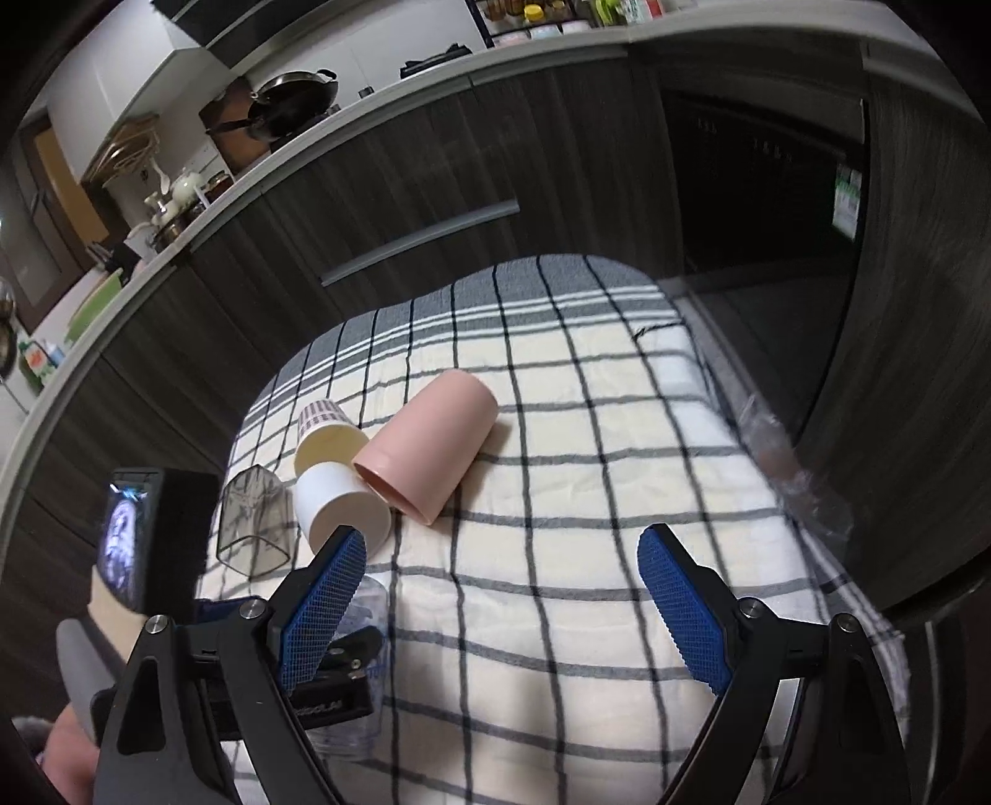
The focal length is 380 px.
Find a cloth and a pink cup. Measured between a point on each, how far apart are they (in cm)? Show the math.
Cloth: at (538, 680), depth ~ 18.8 cm
Pink cup: at (414, 462), depth ~ 24.5 cm
Difference in the image plane ~ 14.8 cm
Depth difference = 24.5 - 18.8 = 5.7 cm
Distance = sqrt(difference in the image plane**2 + depth difference**2) = sqrt(14.8**2 + 5.7**2) = 15.9 cm
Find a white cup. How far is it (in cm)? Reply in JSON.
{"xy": [332, 496], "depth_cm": 24.1}
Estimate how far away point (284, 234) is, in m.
0.82
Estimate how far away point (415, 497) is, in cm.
24.1
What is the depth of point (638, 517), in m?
0.23
